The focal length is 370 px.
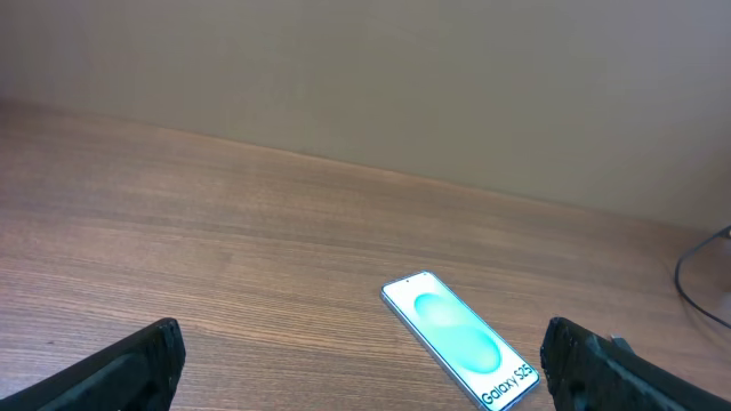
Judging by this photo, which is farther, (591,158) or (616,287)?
(591,158)

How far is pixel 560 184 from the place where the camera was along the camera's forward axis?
2.161ft

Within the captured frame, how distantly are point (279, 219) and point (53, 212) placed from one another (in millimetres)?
220

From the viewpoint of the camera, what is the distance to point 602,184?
65.9 centimetres

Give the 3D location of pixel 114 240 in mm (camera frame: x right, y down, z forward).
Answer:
(-238, 32, 347)

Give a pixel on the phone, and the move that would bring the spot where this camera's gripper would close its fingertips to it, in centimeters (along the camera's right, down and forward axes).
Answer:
[464, 340], offset (8.8, 8.6, 23.3)

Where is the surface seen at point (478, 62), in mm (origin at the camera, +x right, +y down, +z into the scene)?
(165, -214, 545)

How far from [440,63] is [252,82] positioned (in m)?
0.280

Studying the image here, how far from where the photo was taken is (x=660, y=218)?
70.4 cm

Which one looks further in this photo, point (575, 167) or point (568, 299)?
point (575, 167)

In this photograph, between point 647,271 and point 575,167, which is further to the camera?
point 575,167

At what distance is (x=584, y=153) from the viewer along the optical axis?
0.627 m

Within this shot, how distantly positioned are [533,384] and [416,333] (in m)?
0.103

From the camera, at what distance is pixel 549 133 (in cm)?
60.6

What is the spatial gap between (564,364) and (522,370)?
264 mm

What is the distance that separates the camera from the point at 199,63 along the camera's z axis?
53.7cm

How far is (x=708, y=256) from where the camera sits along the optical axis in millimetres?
623

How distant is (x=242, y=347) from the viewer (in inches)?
11.01
